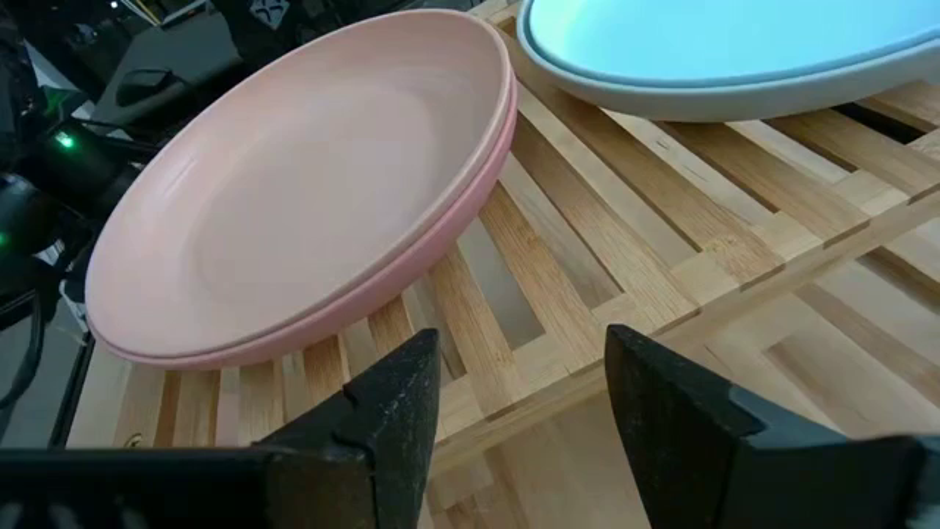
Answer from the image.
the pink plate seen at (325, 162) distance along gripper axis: 13.2 cm
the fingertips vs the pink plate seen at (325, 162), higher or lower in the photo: Lower
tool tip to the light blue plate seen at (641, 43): 16.7 cm
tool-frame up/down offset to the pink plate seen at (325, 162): Up 2.3 cm
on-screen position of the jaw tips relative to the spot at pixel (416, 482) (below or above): Above
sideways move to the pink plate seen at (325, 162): Left 8.2 cm
